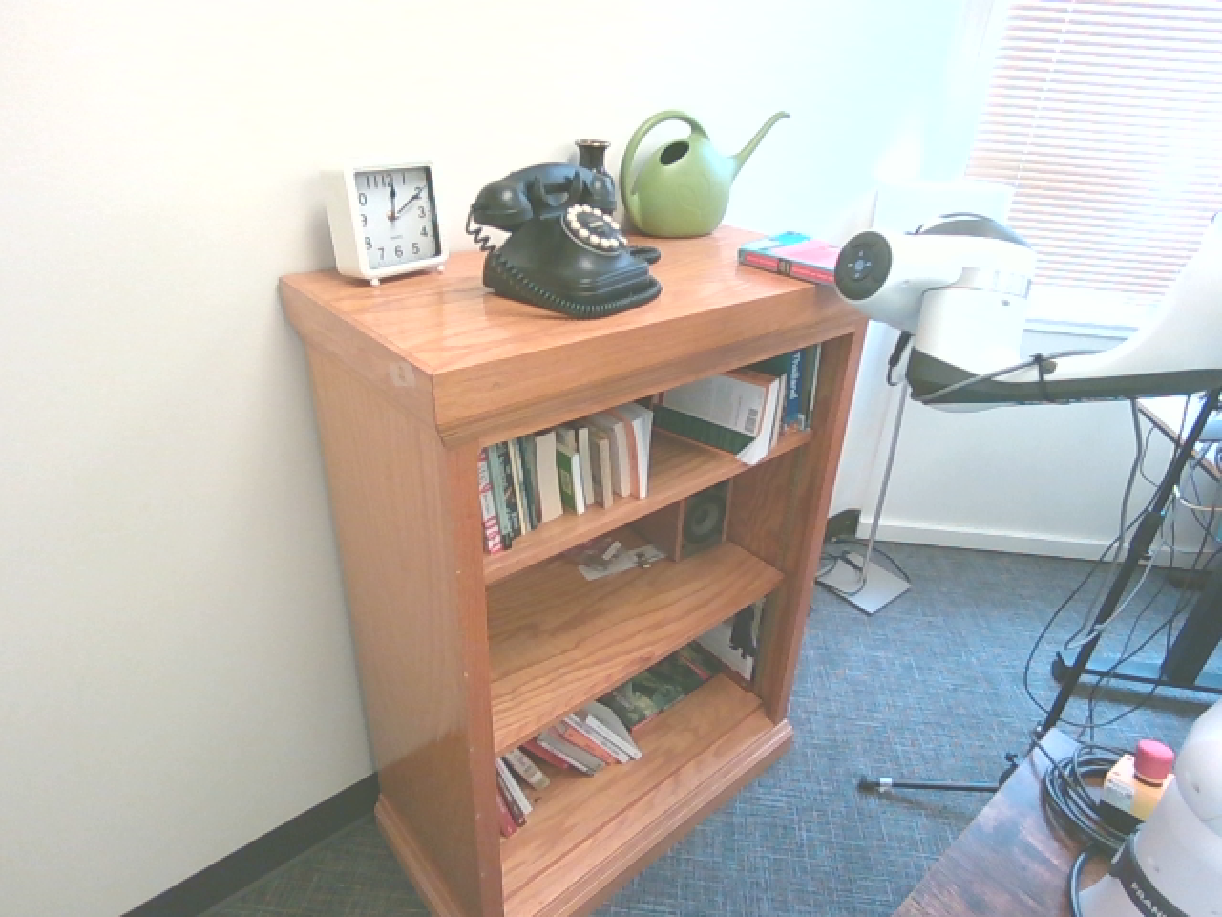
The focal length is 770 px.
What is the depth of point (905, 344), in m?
0.892
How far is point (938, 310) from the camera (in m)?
0.736
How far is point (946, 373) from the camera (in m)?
0.729
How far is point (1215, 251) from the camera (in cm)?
56.8
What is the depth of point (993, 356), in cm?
71.4
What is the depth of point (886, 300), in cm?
75.7
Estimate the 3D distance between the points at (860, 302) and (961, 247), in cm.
10.1
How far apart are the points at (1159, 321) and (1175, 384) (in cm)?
5.1
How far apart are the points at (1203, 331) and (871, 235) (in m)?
0.285
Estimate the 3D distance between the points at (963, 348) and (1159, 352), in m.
0.156
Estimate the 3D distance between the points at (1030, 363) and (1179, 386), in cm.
11.4
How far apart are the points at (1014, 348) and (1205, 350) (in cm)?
16.0
